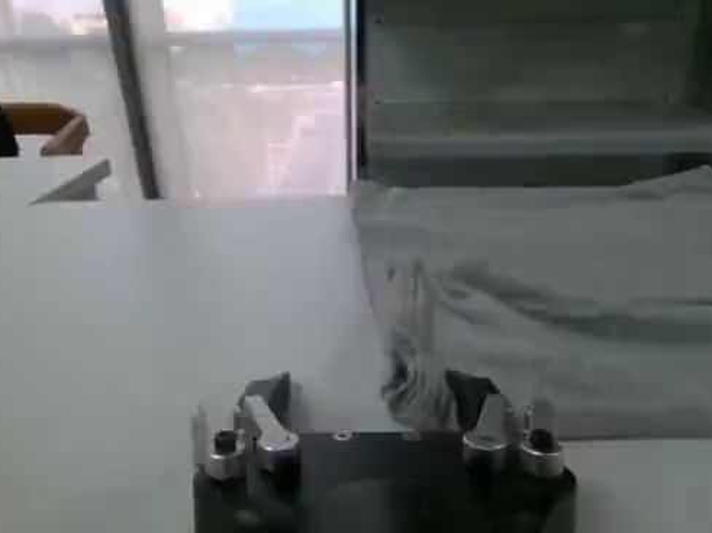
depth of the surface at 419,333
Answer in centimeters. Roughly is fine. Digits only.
26
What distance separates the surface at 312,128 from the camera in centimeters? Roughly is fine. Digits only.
155
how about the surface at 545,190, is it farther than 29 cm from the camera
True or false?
True
